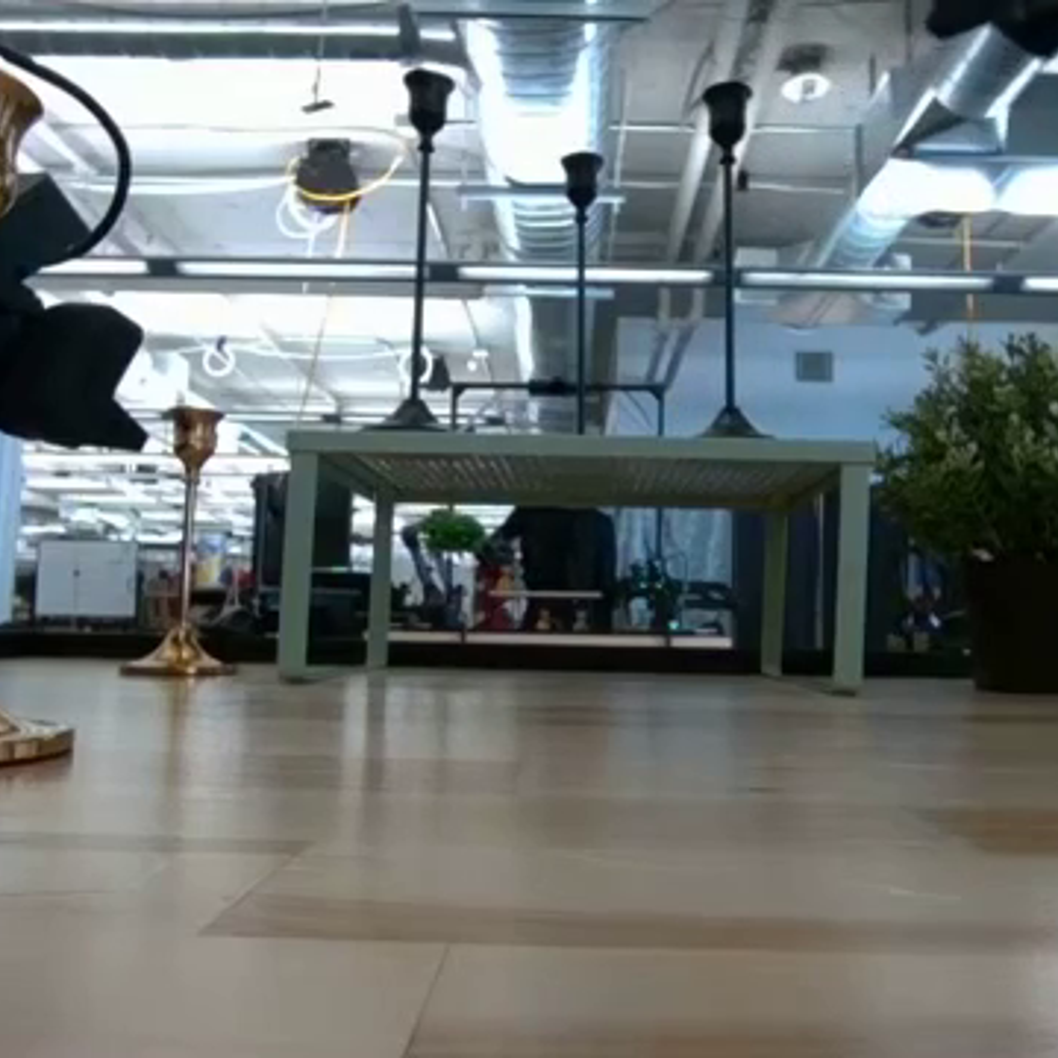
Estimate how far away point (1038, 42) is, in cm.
53.9
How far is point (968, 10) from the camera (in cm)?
45.4
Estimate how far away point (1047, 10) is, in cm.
53.3
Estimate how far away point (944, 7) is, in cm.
45.8
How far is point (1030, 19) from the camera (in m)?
0.540
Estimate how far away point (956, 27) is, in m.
0.464
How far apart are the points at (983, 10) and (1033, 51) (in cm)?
10.3
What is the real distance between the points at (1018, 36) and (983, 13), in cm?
10.0
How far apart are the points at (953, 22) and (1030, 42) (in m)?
0.117
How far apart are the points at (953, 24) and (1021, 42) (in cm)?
11.5
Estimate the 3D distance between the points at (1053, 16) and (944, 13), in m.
0.124
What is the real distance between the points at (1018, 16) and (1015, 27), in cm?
0.6
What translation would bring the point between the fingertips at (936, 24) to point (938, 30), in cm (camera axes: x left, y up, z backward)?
-0.2, -0.2, -0.1
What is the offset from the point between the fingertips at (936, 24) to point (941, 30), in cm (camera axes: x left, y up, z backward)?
-0.3, -0.3, 0.0
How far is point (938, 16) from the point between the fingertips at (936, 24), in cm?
0.5
